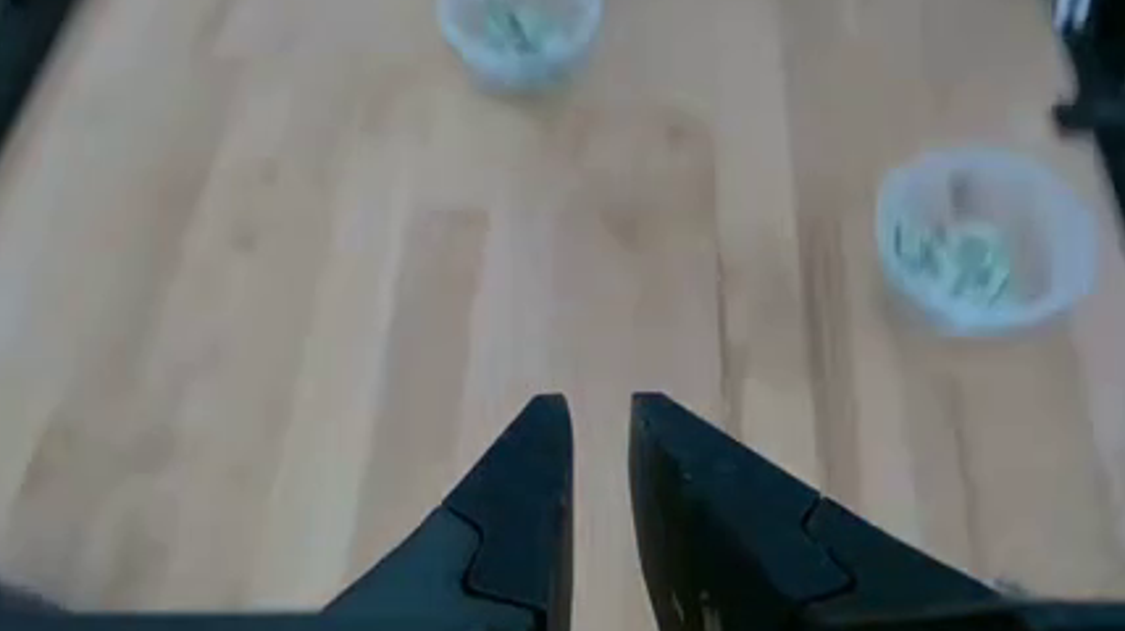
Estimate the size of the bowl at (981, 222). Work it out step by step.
Real span: about 10.7 cm
Opposite edges: (879, 241), (1094, 241)
Apparent span = 1094 - 879 = 215 px
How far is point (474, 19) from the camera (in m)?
0.57
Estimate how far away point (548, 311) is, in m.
0.49
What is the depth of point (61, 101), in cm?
61.0
